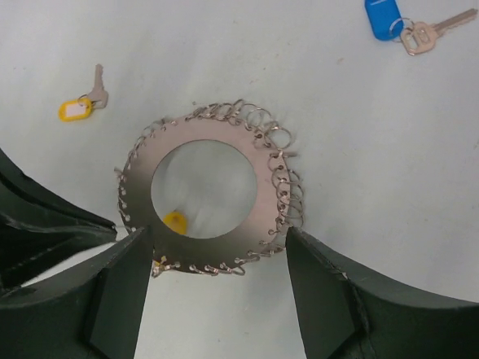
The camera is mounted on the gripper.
I'm trying to figure out which is farther from the gripper's fingertips, the shiny metal key at pixel column 419, row 37 or the yellow key at pixel column 77, row 109. Which is it? -> The yellow key
Horizontally in the photo, is the path from the yellow key at pixel column 77, row 109 to the blue key at pixel column 384, row 14 to the right or to the left? -> Right
Does moving the gripper forward 0.1 metres result in the fingertips stopping short of the blue key at pixel column 384, row 14? -> Yep
Looking at the picture, is the yellow key at pixel column 77, row 109 down or up from the blue key at pixel column 384, row 14? Just say which. -> Down
